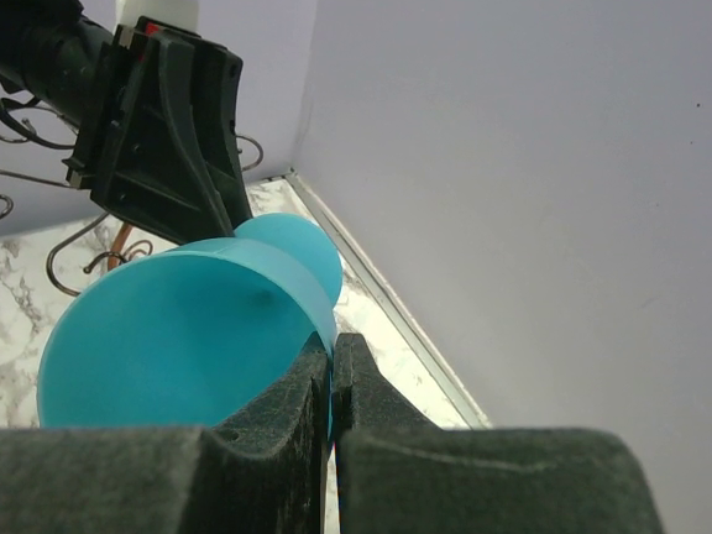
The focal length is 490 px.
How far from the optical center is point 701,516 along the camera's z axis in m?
0.506

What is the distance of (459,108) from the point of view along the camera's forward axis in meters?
0.631

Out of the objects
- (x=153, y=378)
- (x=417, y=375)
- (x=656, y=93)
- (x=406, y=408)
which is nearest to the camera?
(x=406, y=408)

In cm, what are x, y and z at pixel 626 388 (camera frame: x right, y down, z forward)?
(30.6, 13.8, 54.1)

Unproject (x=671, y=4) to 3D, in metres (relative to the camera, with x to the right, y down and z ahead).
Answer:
(0.268, -0.223, 0.413)

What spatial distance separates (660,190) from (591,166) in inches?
2.89

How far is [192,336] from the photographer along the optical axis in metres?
0.190

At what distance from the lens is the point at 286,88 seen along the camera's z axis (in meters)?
0.880

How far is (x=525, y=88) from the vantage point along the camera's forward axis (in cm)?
54.5

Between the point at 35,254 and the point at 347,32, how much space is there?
1.920 feet

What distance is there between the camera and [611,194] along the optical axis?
49.8 centimetres

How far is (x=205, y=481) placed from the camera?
3.2cm

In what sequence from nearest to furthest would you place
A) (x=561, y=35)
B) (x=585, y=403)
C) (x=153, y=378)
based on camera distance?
(x=153, y=378) → (x=561, y=35) → (x=585, y=403)

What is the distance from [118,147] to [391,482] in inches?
10.53

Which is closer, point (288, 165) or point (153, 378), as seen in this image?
point (153, 378)

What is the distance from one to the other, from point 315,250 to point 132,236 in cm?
61.7

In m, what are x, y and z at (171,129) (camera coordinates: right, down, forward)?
(-0.094, -0.070, 0.249)

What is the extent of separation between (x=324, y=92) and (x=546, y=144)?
17.70 inches

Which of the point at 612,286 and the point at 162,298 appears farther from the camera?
the point at 612,286

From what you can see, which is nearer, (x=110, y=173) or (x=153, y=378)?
(x=153, y=378)

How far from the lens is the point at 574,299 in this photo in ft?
1.861

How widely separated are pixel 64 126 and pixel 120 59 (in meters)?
0.561

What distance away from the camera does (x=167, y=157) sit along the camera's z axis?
0.857 ft
